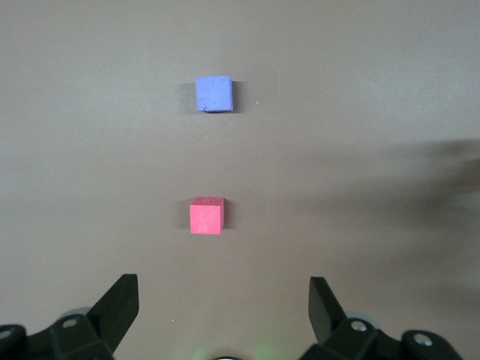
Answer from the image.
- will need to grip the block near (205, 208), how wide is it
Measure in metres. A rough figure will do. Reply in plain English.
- In reality, the block near (205, 208) is 0.06 metres wide.
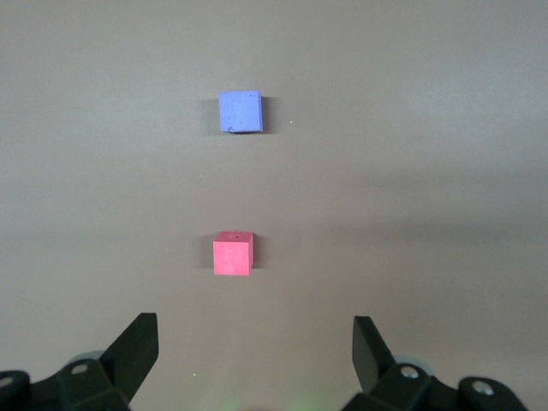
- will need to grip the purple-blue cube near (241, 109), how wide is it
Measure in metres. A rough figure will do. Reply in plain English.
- In reality, the purple-blue cube near (241, 109) is 0.06 metres wide.
